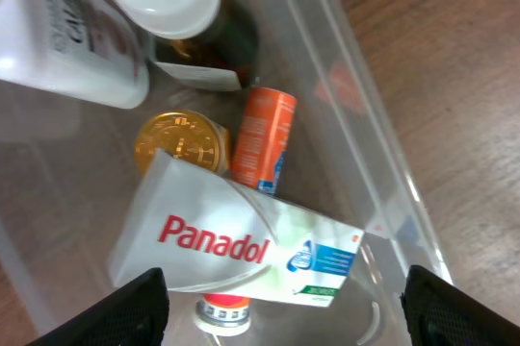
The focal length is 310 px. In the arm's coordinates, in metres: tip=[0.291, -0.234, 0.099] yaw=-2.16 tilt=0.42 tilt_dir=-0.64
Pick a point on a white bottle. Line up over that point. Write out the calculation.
White bottle: pixel (60, 46)
Going straight down, the gripper lands at: (284, 238)
Error right in the picture ≈ -0.083 m
Error up in the picture ≈ 0.078 m
Picture right, in the arm's axes = (cos(yaw), sin(yaw)) = (cos(-2.16), sin(-2.16)) = (-0.556, -0.831)
Picture up, in the arm's axes = (-sin(yaw), cos(yaw)) = (0.831, -0.556)
Move = error right × picture right + error up × picture up = -0.083 × (-0.556, -0.831) + 0.078 × (0.831, -0.556) = (0.111, 0.026) m
Target = tip + move = (0.291, -0.234) + (0.111, 0.026) = (0.402, -0.208) m
Distance to move = √(0.111² + 0.026²) = 0.114 m
Lined up to begin with (within 0.02 m)? 0.114 ≥ 0.02, so no
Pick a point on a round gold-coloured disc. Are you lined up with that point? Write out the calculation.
Round gold-coloured disc: pixel (179, 133)
Going straight down, the gripper lands at: (284, 238)
Error right in the picture ≈ -0.049 m
Error up in the picture ≈ 0.049 m
Picture right, in the arm's axes = (cos(yaw), sin(yaw)) = (cos(-2.16), sin(-2.16)) = (-0.556, -0.831)
Picture up, in the arm's axes = (-sin(yaw), cos(yaw)) = (0.831, -0.556)
Move = error right × picture right + error up × picture up = -0.049 × (-0.556, -0.831) + 0.049 × (0.831, -0.556) = (0.068, 0.013) m
Target = tip + move = (0.291, -0.234) + (0.068, 0.013) = (0.359, -0.221) m
Distance to move = √(0.068² + 0.013²) = 0.069 m
Lined up (within 0.02 m)? 0.069 ≥ 0.02, so no
